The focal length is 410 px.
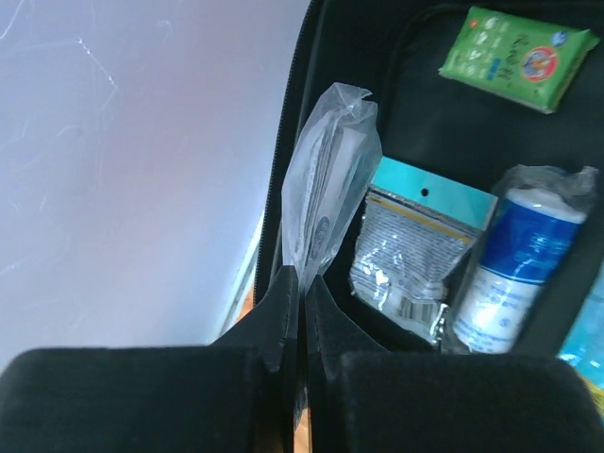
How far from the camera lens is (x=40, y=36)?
201 mm

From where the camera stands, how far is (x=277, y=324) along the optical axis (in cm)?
9.4

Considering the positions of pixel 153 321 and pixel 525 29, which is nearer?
pixel 525 29

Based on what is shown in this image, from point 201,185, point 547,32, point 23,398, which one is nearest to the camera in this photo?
point 23,398

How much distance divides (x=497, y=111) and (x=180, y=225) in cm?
24.9

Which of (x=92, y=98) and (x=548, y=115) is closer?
(x=548, y=115)

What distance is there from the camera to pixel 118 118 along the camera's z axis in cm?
25.3

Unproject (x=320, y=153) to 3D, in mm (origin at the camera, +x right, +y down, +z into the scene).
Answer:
(6, -23, 131)

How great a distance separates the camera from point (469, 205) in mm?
217

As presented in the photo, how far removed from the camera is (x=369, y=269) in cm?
25.7

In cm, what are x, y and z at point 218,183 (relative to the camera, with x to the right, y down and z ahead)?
(-7.0, -3.6, 34.1)

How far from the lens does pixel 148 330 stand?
40.0 centimetres

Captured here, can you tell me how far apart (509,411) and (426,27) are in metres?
0.247

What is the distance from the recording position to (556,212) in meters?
0.178

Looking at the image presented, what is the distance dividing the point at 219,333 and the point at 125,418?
444mm

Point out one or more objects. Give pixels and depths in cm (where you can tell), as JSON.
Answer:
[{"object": "blue-and-white roll", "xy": [515, 256], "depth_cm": 18.8}, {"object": "clear plastic packet", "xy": [326, 180]}, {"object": "teal-topped packet", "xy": [411, 249], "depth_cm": 23.6}, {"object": "green packet", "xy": [515, 57], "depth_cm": 19.1}]

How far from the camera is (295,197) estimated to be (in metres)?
0.134

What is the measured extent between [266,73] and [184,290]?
21.8cm
